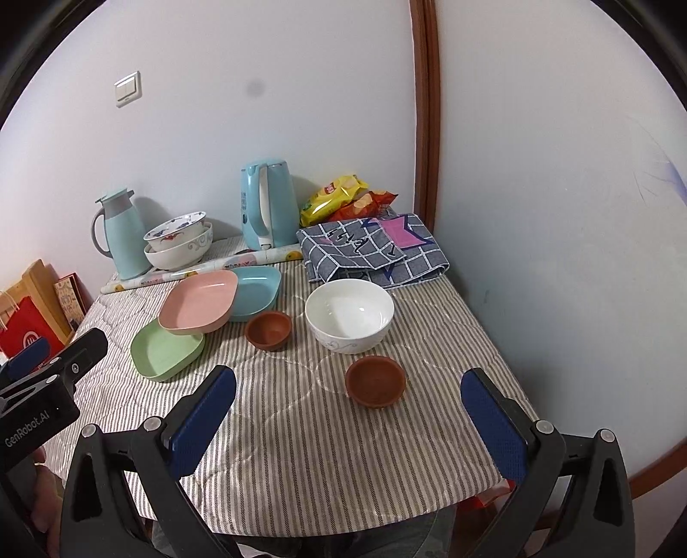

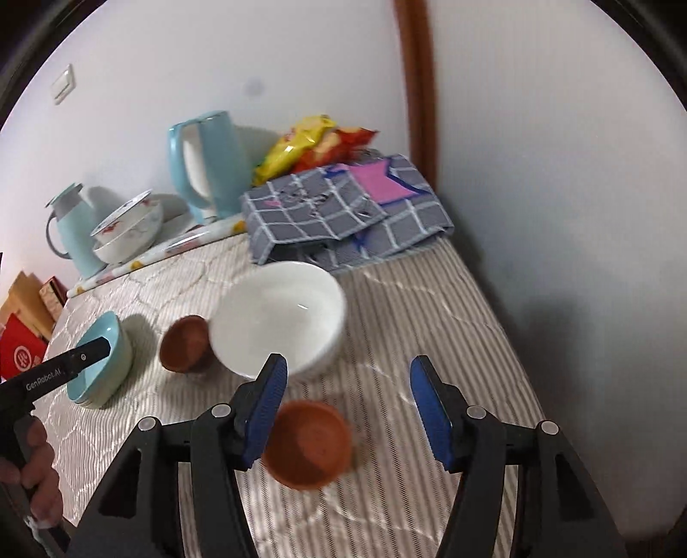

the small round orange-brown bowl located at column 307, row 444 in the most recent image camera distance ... 7.2 inches
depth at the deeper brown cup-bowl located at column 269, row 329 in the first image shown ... 15.6 inches
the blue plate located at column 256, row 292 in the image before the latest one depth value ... 18.8 inches
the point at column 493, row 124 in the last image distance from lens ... 11.6 inches
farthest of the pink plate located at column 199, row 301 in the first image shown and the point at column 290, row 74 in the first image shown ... the point at column 290, row 74 in the first image shown
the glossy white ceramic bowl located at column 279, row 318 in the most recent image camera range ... 10.2 inches
